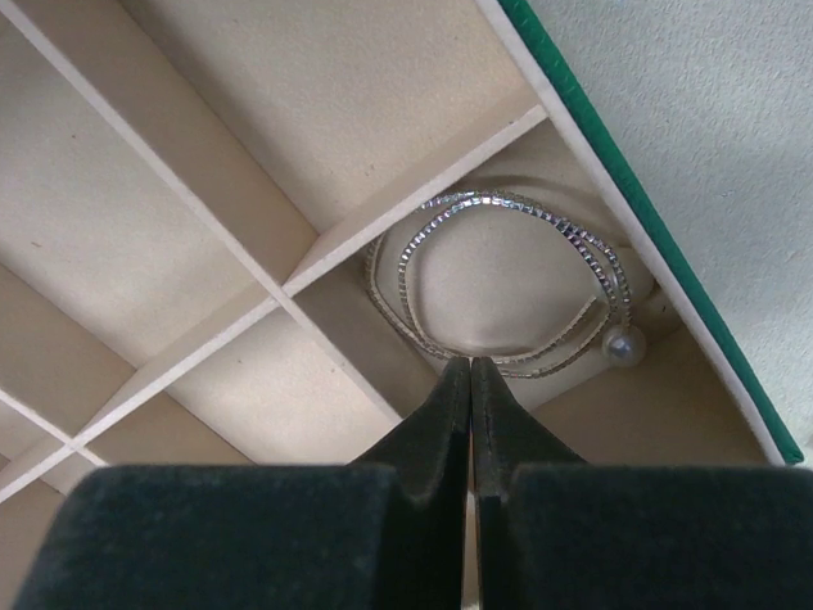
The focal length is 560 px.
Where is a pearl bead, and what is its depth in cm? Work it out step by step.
Location: (623, 340)
Edges: (603, 346), (645, 346)
Size in pixels = 645 - 603 = 42 px
Actual size ~ 1.2 cm
Distance from the camera = focal length * actual size / size in pixels = 560 * 1.2 / 42 = 16.0 cm
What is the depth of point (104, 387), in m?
0.16
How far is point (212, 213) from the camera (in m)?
0.11
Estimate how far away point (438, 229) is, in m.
0.14
